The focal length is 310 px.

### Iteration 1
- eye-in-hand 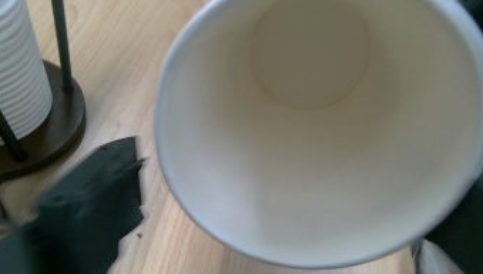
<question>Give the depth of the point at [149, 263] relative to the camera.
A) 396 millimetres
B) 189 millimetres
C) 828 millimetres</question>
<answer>B</answer>
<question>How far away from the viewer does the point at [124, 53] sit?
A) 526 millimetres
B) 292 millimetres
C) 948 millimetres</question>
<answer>B</answer>
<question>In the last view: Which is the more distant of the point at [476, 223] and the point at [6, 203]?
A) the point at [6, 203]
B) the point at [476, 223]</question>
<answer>A</answer>

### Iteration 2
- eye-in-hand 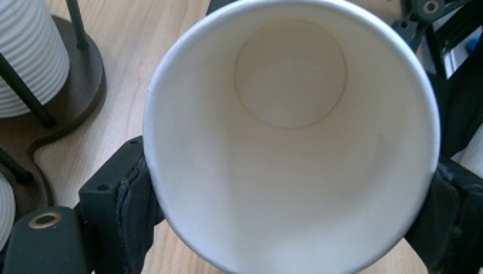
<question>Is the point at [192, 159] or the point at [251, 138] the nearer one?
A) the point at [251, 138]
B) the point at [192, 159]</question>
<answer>B</answer>
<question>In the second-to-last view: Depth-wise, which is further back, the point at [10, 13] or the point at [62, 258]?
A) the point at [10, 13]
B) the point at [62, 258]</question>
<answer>A</answer>
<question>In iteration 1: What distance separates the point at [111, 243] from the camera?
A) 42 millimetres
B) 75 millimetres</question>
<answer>B</answer>
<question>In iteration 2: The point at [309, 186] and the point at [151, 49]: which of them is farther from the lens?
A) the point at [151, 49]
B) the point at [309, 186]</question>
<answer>A</answer>
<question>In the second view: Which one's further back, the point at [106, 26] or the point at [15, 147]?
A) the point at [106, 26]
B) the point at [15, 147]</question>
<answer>A</answer>
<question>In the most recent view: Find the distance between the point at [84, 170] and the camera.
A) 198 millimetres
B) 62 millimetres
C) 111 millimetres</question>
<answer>A</answer>
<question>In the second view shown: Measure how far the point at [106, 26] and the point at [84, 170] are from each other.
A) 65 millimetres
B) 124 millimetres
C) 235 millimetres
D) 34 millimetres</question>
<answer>B</answer>
